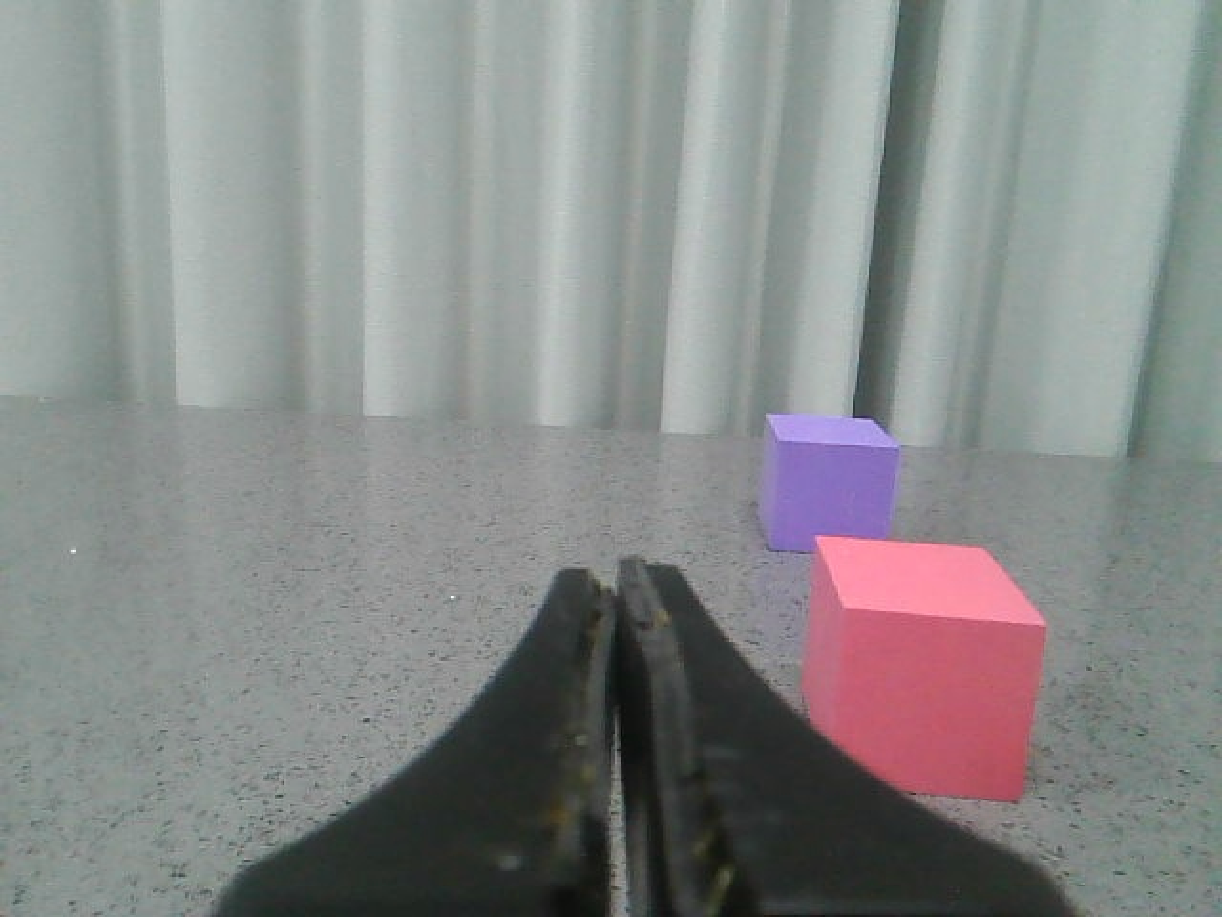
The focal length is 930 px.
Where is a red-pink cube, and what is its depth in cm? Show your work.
Location: (921, 661)
Endpoints: (805, 656), (1040, 679)
Span in the image = √((1040 - 805)² + (679 - 656)²) = 236 px
Physical span ≈ 7.7 cm
Depth = focal length × physical span / span in the image = 930 × 7.7 / 236 = 30.3 cm
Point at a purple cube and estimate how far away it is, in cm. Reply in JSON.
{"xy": [825, 484], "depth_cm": 48.0}
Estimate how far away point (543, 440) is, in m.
0.678
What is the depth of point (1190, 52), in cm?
64.1
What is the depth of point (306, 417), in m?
0.714
